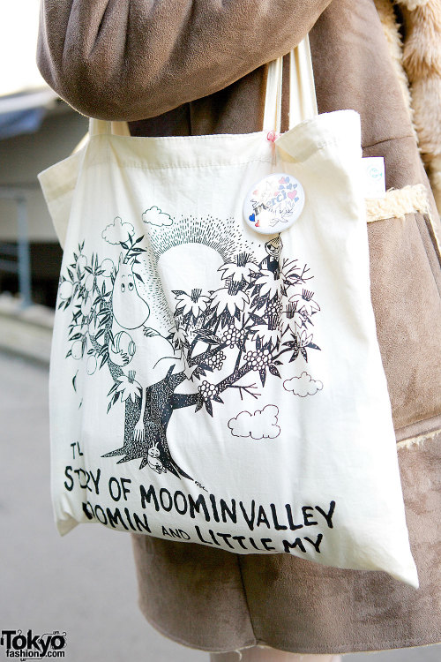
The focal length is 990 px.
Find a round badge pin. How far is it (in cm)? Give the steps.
Pixel: (273, 203)
Opposite edges: (250, 227), (298, 180)
Apparent span = √((298 − 250)² + (227 − 180)²) = 67 px
Actual span ≈ 5.9 cm
Distance = focal length × actual span / apparent span = 990 × 5.9 / 67 = 87.2 cm
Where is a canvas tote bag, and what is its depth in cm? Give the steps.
Pixel: (225, 343)
Opposite edges: (190, 136), (260, 551)
Apparent span = √((260 − 190)² + (551 − 136)²) = 421 px
Actual span ≈ 37.0 cm
Distance = focal length × actual span / apparent span = 990 × 37.0 / 421 = 87.0 cm
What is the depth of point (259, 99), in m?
0.92
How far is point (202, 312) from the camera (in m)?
0.88
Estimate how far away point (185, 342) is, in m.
0.88
